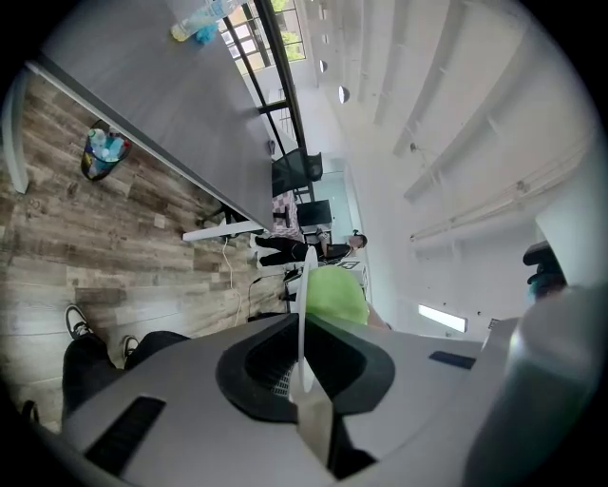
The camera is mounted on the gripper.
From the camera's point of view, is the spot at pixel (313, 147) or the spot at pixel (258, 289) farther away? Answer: the spot at pixel (313, 147)
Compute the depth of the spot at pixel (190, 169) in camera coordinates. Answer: around 0.25 m
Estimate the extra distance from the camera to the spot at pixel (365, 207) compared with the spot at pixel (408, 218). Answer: around 0.58 m
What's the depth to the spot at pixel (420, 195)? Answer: around 2.63 m
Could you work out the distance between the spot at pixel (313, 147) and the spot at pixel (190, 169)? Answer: around 4.61 m
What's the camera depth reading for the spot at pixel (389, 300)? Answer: around 3.42 m
